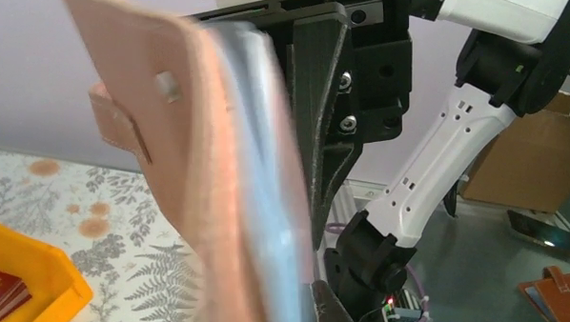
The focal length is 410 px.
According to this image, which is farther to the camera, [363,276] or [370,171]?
[370,171]

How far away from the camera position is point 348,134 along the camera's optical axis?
6.75 inches

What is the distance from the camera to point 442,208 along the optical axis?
84.3cm

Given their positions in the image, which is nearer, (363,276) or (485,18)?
(485,18)

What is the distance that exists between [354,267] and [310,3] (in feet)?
1.34

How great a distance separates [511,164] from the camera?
2.751 ft

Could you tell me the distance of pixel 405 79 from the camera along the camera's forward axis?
179 millimetres

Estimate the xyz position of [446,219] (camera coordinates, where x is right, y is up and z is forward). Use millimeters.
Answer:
(317, -115, 814)

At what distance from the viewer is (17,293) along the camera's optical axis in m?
0.48

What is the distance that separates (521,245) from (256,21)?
2.699ft

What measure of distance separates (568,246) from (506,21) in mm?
653

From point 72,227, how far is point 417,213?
47.7 cm

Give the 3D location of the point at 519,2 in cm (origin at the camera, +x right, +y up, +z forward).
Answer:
(19.5, 13.2, 34.1)

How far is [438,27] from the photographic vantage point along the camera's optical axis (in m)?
0.69

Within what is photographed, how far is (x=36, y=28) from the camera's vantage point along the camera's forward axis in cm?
66.2

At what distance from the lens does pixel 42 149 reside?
0.78 m

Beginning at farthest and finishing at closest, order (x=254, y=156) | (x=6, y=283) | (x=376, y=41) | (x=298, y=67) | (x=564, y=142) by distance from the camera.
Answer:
(x=564, y=142), (x=6, y=283), (x=376, y=41), (x=298, y=67), (x=254, y=156)

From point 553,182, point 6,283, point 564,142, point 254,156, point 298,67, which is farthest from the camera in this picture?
point 553,182

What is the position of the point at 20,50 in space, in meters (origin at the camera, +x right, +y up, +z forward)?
(-0.446, 0.185, 0.679)

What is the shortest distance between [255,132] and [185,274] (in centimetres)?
53.2

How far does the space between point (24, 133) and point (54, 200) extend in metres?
0.22

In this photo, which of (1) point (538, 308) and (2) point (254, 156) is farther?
(1) point (538, 308)

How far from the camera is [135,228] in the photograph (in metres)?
0.62
